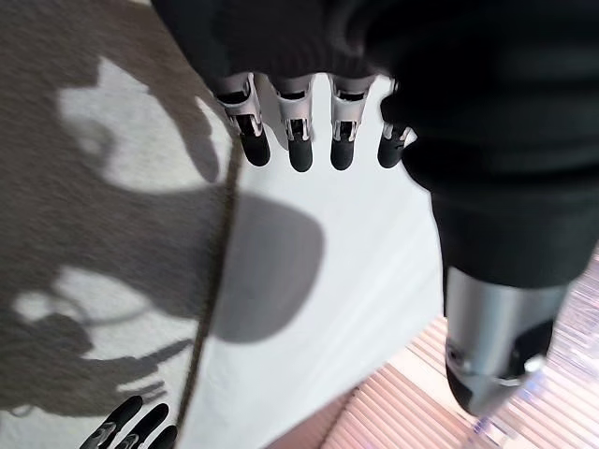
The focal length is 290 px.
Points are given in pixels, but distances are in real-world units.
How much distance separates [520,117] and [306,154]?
0.427ft

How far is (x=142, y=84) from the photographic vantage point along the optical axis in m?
0.149

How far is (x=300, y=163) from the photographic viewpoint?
0.569 ft

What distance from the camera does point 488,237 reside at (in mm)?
65

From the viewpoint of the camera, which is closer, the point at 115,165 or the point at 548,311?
the point at 548,311

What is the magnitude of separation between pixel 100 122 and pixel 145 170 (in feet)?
0.108

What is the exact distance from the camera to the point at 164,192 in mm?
188

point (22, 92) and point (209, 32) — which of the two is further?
point (22, 92)

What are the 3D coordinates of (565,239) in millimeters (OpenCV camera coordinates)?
(52, 0, 59)

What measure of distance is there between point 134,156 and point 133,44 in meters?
0.055

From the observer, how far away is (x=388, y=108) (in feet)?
0.216

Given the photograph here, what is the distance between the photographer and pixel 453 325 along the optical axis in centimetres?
8.7

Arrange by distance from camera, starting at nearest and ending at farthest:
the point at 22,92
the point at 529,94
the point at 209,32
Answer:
the point at 529,94 < the point at 209,32 < the point at 22,92

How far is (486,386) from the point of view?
0.288 feet

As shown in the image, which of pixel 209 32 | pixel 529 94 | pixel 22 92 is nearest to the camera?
pixel 529 94

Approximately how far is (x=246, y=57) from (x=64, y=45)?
107mm

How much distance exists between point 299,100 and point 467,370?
0.124 m

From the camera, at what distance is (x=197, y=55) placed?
0.252 ft

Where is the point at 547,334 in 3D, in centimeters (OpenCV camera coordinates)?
(6.2, 2.4, 7.5)

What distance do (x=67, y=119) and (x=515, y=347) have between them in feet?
0.650

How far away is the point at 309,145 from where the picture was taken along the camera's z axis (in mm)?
166

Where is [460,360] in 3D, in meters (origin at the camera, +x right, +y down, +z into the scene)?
(0.047, 0.036, 0.089)

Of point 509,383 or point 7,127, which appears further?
point 7,127
